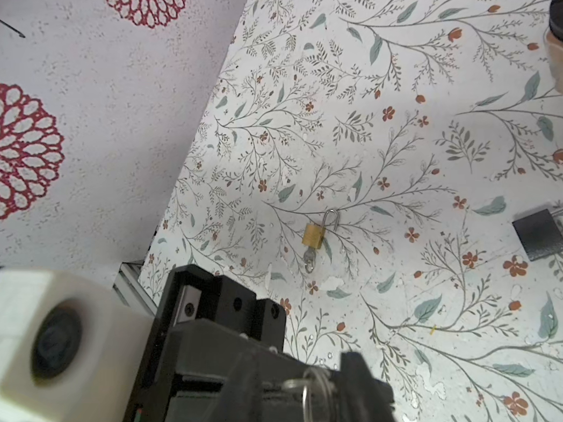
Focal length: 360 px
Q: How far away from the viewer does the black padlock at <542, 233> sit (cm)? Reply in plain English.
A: The range from the camera to the black padlock at <542, 233> is 28.4 cm.
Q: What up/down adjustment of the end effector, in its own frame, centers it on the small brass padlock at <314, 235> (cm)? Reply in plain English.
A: The gripper's vertical error to the small brass padlock at <314, 235>, expressed in its own frame, is 17.4 cm down.
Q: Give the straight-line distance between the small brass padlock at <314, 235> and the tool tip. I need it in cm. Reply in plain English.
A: Measured from the fingertips, the small brass padlock at <314, 235> is 33.6 cm away.
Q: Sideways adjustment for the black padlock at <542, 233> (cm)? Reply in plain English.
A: The lateral offset of the black padlock at <542, 233> from the gripper fingertips is 19.3 cm to the right.
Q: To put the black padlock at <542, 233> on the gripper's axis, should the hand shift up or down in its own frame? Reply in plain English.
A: In the gripper's own frame, the vertical direction toward the black padlock at <542, 233> is down.
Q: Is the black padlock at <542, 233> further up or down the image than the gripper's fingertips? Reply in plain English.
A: The black padlock at <542, 233> is further up in the image.
